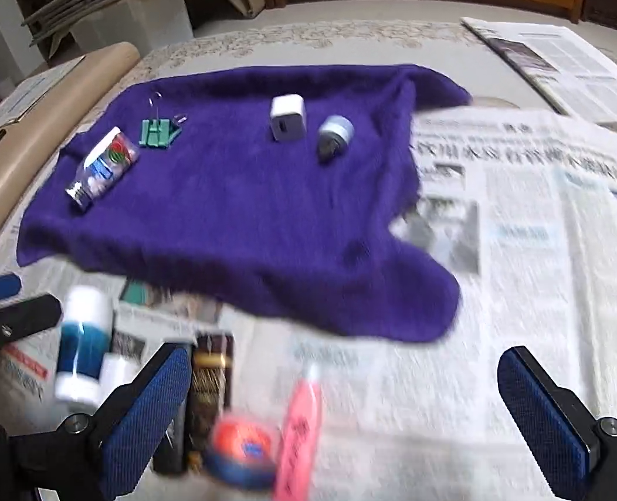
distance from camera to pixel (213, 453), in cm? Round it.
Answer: 14 cm
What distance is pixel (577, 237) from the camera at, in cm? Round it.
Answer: 19 cm
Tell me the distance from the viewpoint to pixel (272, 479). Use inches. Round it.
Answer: 6 in
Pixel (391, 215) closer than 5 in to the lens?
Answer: no
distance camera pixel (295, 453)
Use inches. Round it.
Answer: 6 in
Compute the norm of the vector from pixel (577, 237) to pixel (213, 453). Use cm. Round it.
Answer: 24 cm
